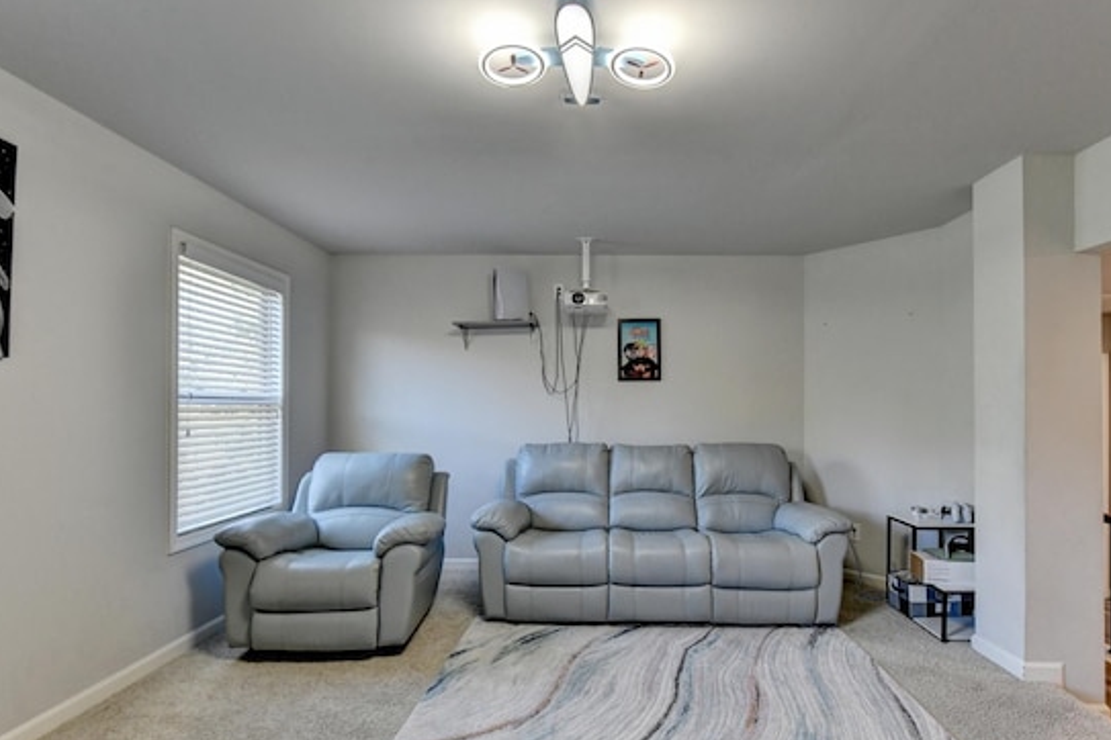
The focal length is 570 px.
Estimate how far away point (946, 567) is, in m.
3.242
